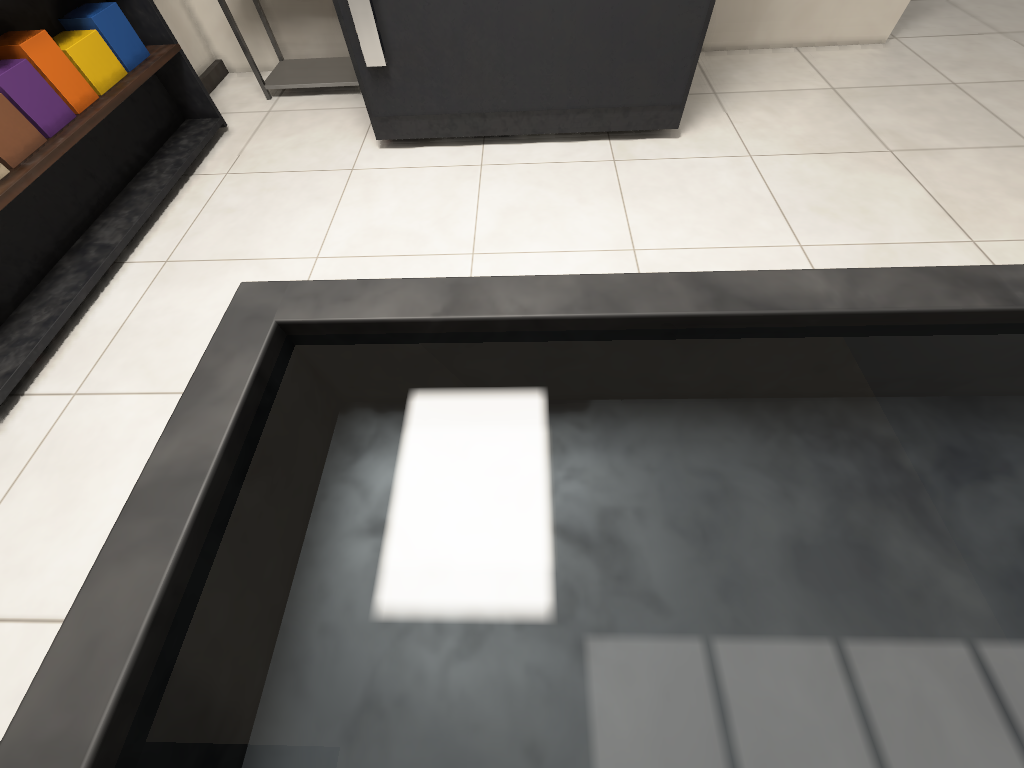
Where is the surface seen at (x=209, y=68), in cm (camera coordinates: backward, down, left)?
(-235.6, -186.8, 179.1)

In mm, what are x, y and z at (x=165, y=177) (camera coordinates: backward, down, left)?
(-1749, -908, 1523)

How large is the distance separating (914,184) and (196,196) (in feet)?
9.980

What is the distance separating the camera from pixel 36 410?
1.205 meters

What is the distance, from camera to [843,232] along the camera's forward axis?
1.477 m

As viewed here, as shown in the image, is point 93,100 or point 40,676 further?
point 93,100

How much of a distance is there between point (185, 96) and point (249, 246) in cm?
109.1

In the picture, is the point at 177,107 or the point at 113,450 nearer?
the point at 113,450

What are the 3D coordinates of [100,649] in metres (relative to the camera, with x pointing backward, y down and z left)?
(-0.125, 0.083, 0.129)

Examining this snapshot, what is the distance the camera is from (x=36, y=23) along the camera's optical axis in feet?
4.643

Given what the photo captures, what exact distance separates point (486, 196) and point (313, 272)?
2.508ft

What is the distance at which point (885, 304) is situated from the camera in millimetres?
185

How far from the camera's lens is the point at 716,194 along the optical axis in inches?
64.15

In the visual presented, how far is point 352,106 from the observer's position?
7.135 feet

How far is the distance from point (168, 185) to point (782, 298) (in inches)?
93.80

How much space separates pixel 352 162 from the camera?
73.73 inches

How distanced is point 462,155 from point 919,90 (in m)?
2.334

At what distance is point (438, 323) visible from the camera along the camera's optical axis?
0.195 metres

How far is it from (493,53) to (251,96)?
1.630 metres

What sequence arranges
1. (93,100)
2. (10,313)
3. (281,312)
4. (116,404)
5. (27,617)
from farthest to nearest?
(93,100) → (10,313) → (116,404) → (27,617) → (281,312)

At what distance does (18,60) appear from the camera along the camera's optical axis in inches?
50.15

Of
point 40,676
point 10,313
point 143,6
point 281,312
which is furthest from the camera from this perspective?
point 143,6

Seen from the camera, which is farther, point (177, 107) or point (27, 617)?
point (177, 107)
